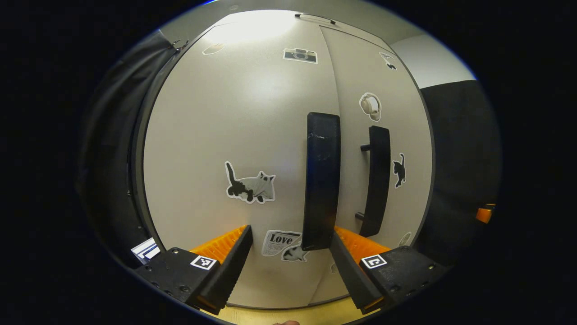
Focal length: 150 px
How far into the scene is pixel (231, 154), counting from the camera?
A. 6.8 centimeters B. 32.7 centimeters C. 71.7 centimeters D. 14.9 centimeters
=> D
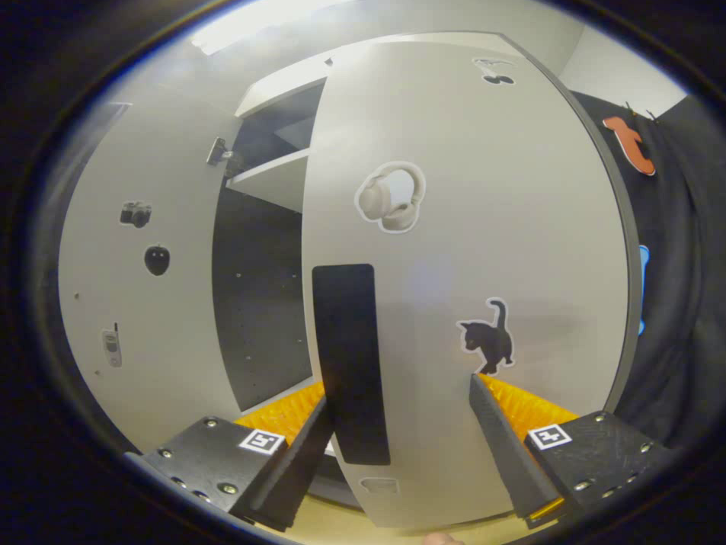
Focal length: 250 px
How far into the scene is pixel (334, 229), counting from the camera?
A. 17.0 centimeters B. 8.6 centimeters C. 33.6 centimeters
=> A
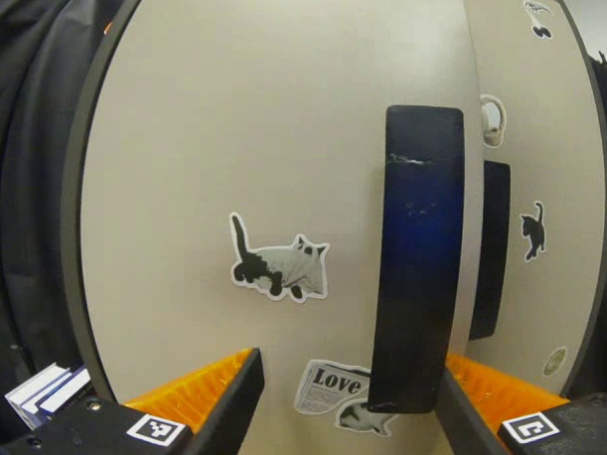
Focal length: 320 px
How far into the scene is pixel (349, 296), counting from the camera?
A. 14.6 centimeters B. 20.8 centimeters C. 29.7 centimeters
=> A
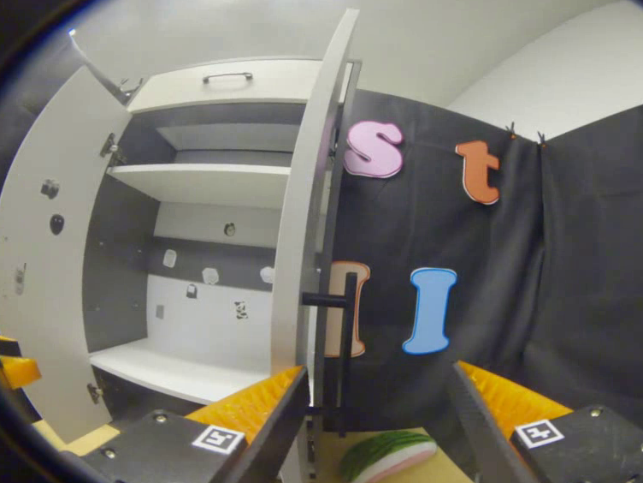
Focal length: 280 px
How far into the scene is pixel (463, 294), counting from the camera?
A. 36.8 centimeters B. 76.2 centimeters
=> B
